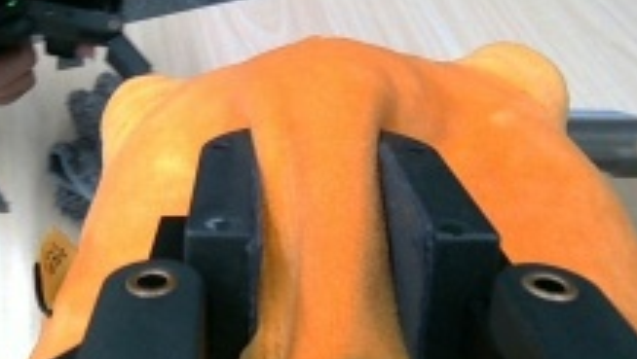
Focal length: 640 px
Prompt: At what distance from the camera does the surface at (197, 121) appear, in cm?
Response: About 12.6 cm from the camera.

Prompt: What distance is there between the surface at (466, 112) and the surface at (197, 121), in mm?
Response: Approximately 58 mm.

